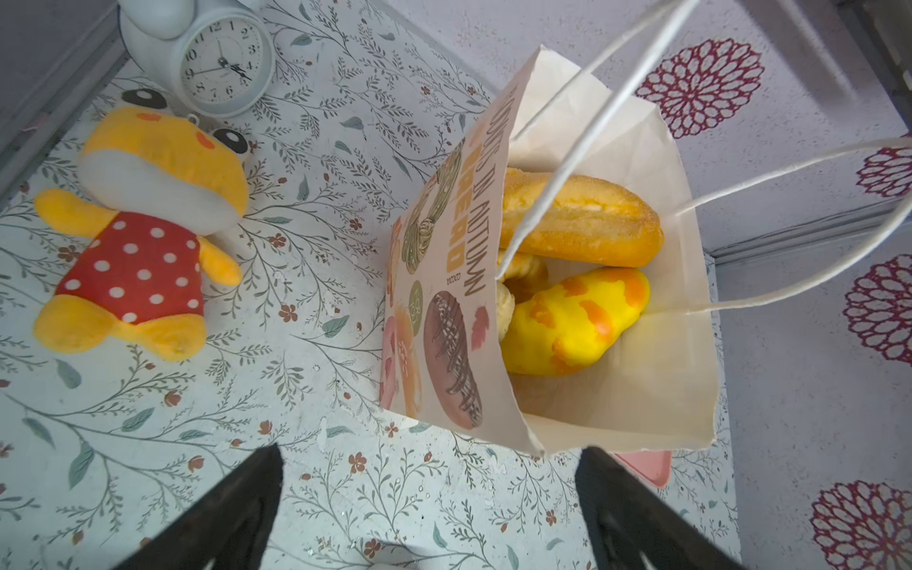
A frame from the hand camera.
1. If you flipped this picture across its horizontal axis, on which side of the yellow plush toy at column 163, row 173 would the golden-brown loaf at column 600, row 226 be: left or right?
right
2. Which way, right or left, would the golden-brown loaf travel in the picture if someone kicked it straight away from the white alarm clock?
right
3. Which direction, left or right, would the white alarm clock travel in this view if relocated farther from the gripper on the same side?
left
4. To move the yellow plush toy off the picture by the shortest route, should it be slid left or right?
left
